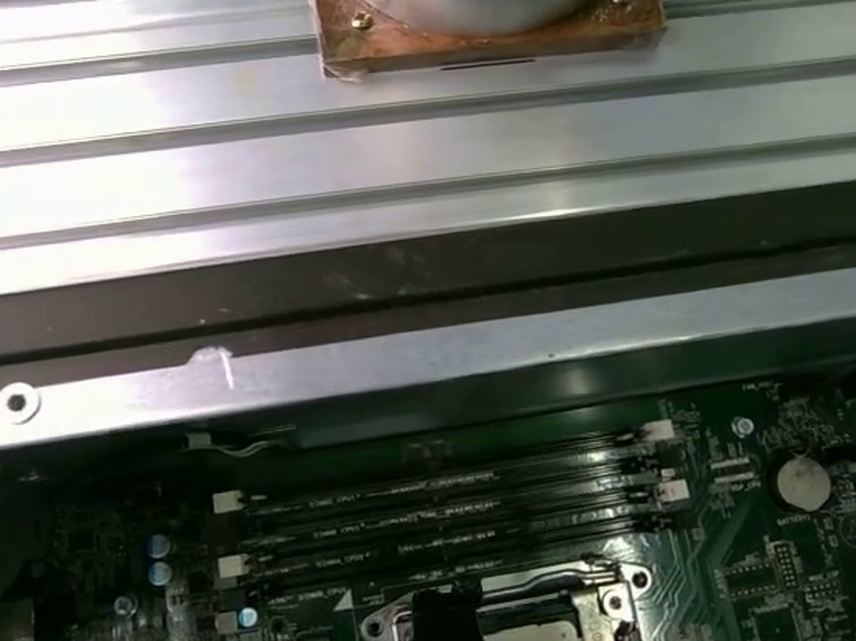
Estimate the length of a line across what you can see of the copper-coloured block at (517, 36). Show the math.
Actual size: about 15.7 cm
Opposite edges: (319, 36), (659, 36)
Size in the image = 659 - 319 = 340 px
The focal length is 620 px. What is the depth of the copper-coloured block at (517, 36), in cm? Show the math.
Distance from the camera = focal length * actual size / size in the image = 620 * 15.7 / 340 = 28.6 cm
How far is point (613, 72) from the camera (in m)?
0.285
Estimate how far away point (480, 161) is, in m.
0.271
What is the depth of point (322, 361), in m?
0.076
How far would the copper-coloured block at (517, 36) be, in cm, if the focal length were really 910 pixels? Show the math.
Distance from the camera = focal length * actual size / size in the image = 910 * 15.7 / 340 = 42.0 cm
